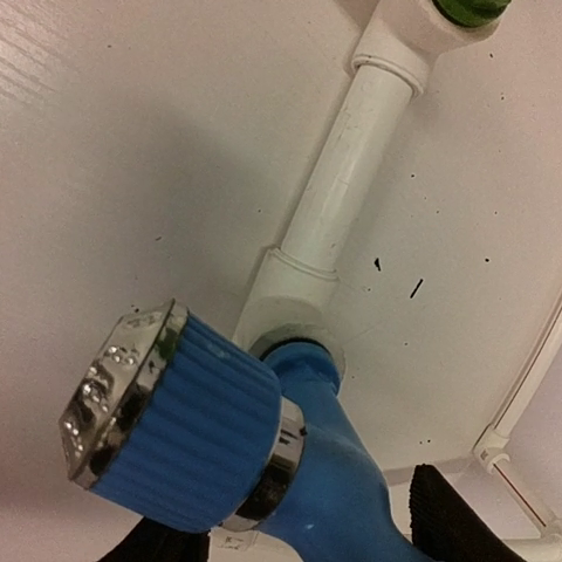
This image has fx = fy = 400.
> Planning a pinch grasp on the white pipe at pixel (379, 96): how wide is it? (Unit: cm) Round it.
2
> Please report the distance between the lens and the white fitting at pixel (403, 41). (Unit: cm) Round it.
14
